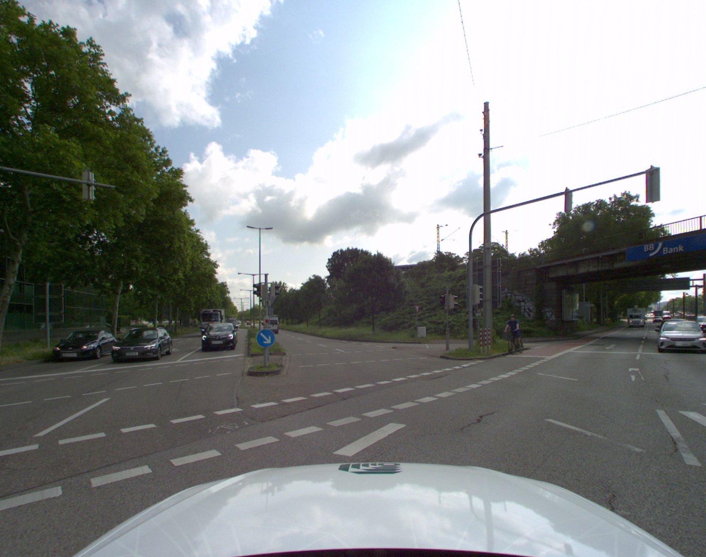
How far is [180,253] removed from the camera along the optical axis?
33.5 metres

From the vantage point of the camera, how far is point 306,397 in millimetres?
7720

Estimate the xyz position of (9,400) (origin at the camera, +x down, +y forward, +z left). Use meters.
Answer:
(2.77, 8.60, 7.84)

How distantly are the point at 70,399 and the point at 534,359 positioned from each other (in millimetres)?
14590

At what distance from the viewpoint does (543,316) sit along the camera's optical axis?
34057mm

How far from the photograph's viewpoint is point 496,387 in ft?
27.3

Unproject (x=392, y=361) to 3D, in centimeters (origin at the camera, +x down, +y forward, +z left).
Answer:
(326, 1453, -157)

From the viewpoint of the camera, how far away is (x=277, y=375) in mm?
11106

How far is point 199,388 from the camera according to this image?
362 inches

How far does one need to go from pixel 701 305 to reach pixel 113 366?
74.2 metres

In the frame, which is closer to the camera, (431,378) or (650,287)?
(431,378)

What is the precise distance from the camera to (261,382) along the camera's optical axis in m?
9.88

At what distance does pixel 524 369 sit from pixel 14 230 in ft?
74.0

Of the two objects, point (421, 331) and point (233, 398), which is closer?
point (233, 398)

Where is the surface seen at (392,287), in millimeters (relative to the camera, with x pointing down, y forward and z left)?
(915, 37103, -3954)

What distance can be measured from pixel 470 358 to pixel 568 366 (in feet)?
12.9

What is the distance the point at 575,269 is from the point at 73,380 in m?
34.4

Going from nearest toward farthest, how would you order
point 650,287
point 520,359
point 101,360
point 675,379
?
point 675,379, point 520,359, point 101,360, point 650,287

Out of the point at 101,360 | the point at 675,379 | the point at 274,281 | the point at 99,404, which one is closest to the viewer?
the point at 99,404

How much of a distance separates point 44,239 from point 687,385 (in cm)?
2650

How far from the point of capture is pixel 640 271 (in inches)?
1196

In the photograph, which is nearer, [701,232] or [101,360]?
[101,360]

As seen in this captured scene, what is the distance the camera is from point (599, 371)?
35.1ft
